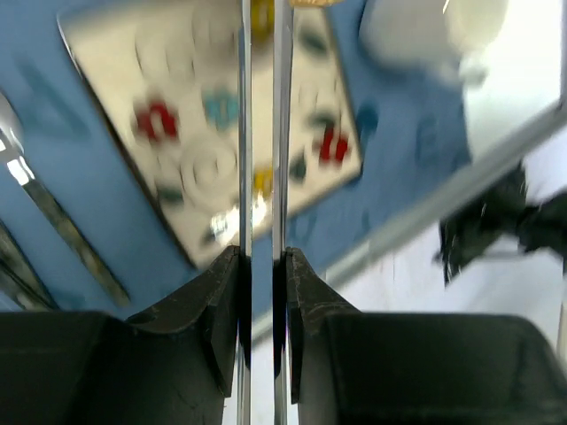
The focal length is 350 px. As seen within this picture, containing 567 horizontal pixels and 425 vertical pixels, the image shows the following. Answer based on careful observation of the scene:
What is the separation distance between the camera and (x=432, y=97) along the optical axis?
42.6 centimetres

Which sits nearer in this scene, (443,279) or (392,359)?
(392,359)

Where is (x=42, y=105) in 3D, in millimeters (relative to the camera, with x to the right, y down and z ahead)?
(-165, -78, 242)

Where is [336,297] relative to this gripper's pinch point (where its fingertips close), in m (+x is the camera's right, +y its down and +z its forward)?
(0.021, 0.005, -0.058)

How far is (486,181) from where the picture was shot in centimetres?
52.3

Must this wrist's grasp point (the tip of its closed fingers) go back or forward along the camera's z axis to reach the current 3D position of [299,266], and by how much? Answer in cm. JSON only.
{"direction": "back", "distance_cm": 3.2}

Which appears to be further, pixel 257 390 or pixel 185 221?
pixel 257 390

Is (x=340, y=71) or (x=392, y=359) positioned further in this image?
(x=340, y=71)

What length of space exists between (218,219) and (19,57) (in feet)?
0.602

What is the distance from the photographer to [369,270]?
44.6cm

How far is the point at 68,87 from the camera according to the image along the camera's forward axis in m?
0.246

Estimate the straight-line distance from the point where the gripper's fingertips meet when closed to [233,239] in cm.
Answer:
18.3

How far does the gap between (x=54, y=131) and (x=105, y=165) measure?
41 mm

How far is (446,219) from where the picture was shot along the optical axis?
49.9cm

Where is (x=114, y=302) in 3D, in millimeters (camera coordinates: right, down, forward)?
(-140, 75, 299)

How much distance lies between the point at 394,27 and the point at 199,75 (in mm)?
178

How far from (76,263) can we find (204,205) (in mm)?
112

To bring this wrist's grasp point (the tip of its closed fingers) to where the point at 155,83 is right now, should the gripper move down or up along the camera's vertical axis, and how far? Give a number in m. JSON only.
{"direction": "up", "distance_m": 0.118}

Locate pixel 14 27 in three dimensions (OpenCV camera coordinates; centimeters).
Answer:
(-17.1, -12.3, 22.5)

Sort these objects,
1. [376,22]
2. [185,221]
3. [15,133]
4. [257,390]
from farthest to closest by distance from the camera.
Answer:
[257,390] > [376,22] > [185,221] > [15,133]

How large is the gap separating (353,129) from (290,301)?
0.972 feet

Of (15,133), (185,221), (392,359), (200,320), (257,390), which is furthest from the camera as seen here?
(257,390)

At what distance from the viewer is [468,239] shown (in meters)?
0.530

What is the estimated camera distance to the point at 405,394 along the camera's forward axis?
0.029 m

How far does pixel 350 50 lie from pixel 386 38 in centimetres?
4.1

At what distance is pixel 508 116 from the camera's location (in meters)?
0.512

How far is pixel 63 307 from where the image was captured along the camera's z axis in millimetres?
283
